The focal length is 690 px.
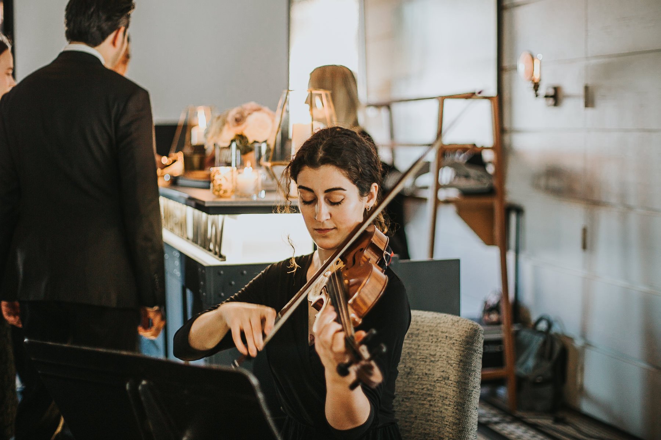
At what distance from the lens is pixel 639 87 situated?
2.56m

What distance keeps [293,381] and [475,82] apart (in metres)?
2.71

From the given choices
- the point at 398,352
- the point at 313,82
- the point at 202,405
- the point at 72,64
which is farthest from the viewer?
the point at 313,82

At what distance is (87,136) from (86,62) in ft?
0.66

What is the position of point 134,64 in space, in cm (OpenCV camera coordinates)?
(-113, -90, 399)

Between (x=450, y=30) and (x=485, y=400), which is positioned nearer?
(x=485, y=400)

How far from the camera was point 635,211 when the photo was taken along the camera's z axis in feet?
8.57

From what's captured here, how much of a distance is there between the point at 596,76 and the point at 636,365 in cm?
115

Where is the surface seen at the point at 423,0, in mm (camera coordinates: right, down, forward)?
(563, -1322, 4172)

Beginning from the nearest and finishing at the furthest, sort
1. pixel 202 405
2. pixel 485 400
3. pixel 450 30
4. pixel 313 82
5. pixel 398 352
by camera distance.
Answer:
pixel 202 405 < pixel 398 352 < pixel 313 82 < pixel 485 400 < pixel 450 30

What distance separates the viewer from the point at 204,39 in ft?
13.2

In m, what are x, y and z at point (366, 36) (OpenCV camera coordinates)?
(0.25, -1.31, 4.93)

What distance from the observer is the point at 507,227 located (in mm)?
3402

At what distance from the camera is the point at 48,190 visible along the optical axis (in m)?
1.82

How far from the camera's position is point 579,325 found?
2969 millimetres

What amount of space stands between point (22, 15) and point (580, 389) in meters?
3.24

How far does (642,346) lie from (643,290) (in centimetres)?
22

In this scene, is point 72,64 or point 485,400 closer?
point 72,64

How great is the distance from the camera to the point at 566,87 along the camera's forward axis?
295cm

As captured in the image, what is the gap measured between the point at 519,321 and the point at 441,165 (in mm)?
895

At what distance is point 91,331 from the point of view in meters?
1.87

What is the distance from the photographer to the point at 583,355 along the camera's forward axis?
295cm

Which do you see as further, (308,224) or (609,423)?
(609,423)
